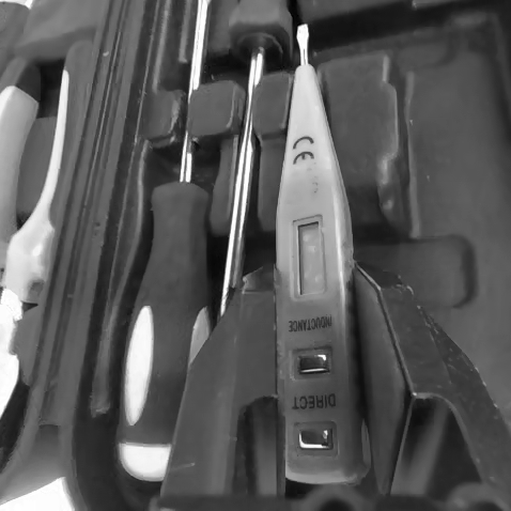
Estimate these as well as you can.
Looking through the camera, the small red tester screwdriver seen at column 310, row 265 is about 9.4 centimetres away.
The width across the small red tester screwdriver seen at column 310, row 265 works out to 1.8 centimetres.
